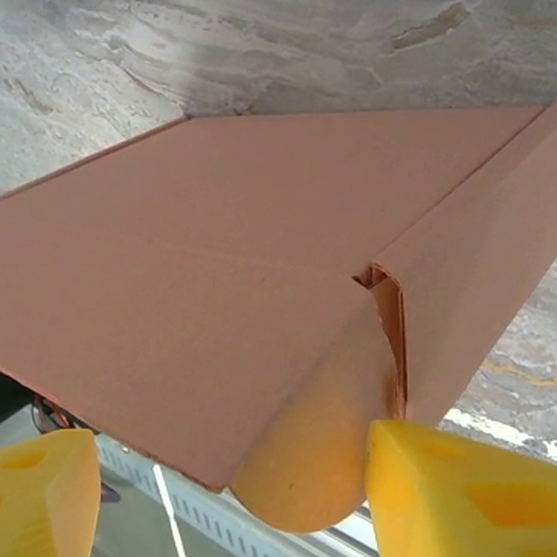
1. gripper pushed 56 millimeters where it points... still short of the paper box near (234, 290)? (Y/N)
N
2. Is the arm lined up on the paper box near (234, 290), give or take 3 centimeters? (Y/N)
Y
